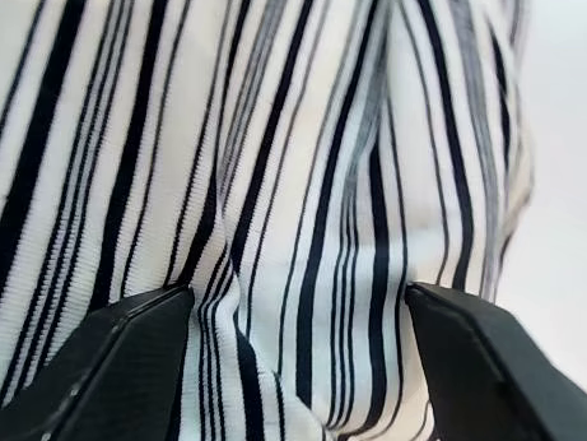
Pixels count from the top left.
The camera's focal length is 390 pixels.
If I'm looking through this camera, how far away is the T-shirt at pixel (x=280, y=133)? Maybe 10.3cm.
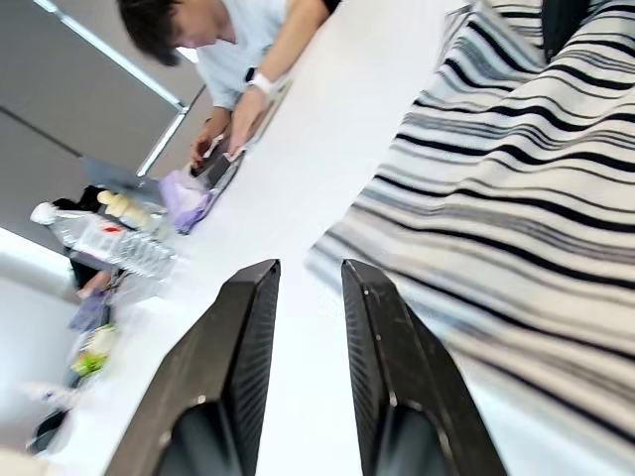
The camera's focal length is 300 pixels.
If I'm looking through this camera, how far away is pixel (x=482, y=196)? Maybe 13.6cm.
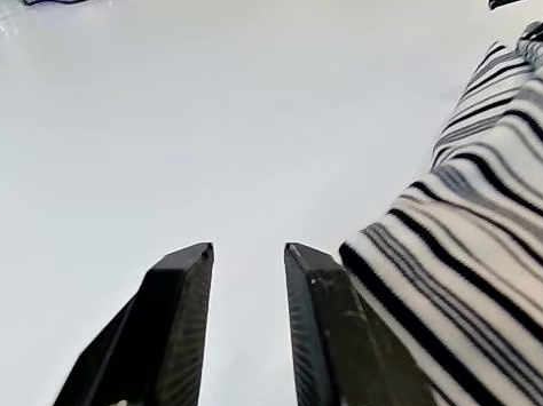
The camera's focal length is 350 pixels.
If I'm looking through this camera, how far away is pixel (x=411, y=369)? Maybe 5.6cm.
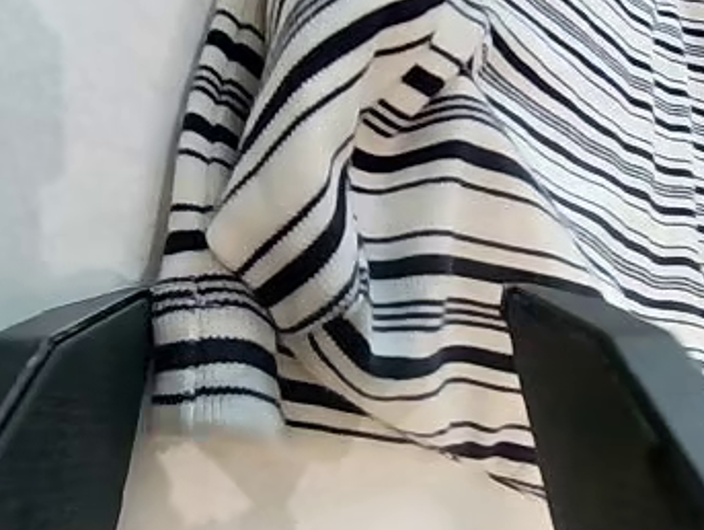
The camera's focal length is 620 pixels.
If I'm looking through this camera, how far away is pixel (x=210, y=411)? Maybe 9.4cm.
